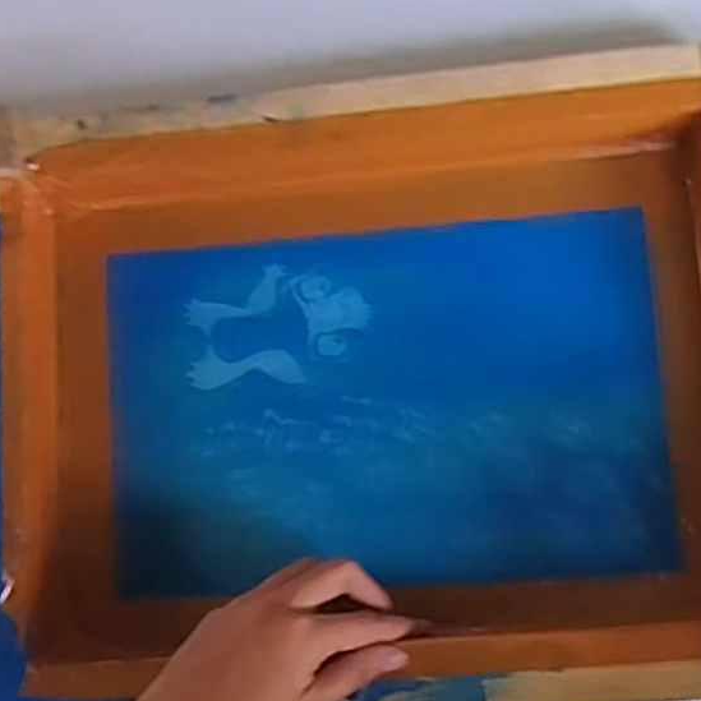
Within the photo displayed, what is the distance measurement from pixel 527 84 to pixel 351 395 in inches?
6.96

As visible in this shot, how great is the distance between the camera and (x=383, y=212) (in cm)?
49.3

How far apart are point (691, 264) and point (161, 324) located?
0.920 feet

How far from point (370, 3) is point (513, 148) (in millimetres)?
155

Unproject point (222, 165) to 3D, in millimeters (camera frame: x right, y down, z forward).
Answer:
(-67, -94, 490)

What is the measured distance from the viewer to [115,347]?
1.600 ft

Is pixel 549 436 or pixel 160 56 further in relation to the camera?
pixel 160 56

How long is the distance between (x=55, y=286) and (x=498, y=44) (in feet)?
0.922

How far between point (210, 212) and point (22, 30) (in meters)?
0.207

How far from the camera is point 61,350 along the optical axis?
48.1cm

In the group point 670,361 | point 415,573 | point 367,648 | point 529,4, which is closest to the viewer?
point 367,648

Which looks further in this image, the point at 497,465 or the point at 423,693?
the point at 497,465

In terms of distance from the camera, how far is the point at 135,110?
1.620 feet

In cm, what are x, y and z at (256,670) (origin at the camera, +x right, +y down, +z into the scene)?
(-4.0, 13.4, 36.2)

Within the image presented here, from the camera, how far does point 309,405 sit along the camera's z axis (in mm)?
479

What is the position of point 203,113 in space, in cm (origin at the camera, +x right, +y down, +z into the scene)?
(-7.6, -12.1, 49.2)

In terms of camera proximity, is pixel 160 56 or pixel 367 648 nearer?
pixel 367 648

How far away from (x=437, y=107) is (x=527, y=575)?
0.783 feet

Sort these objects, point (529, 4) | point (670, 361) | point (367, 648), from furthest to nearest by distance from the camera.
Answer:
1. point (529, 4)
2. point (670, 361)
3. point (367, 648)

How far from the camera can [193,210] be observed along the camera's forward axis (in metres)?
0.493

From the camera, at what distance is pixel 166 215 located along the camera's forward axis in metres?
0.492

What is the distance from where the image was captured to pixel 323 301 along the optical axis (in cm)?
49.4

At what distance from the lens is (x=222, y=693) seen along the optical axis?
14.02 inches
